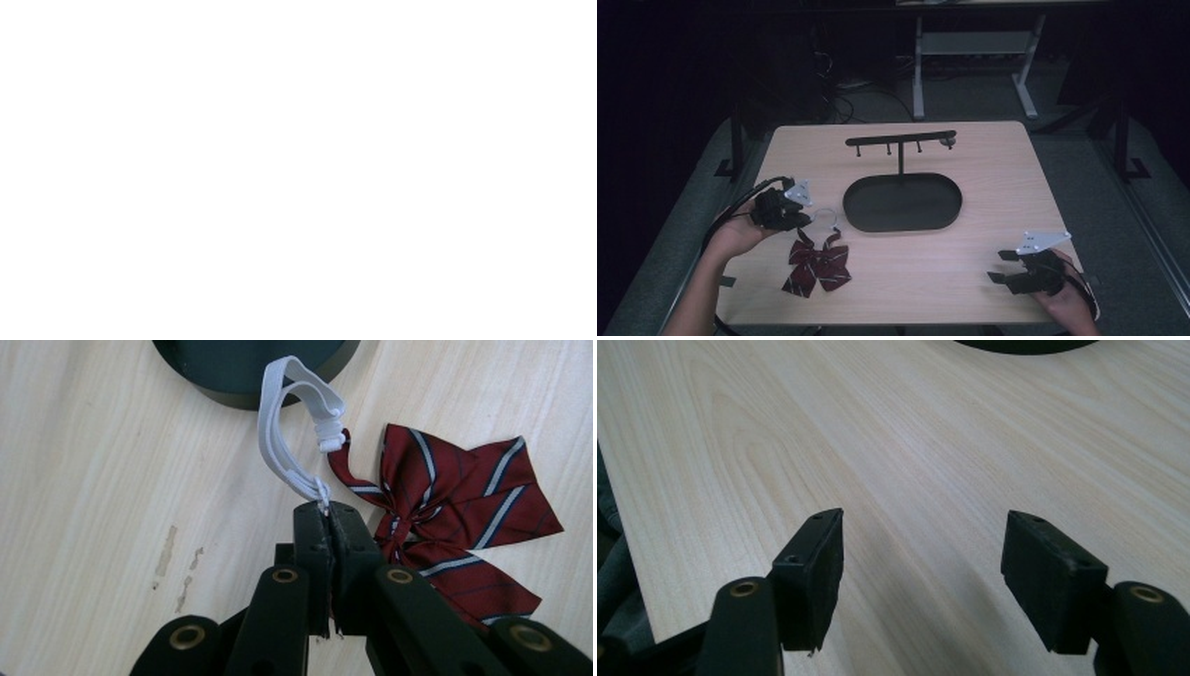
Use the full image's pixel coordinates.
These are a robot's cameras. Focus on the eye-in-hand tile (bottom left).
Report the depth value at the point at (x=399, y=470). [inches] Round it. 8
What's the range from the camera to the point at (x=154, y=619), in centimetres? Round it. 23
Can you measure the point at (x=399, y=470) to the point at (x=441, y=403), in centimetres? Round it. 5
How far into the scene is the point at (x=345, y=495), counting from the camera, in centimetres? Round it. 20
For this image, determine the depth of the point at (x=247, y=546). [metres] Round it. 0.22
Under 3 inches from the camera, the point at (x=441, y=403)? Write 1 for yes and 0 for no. 0
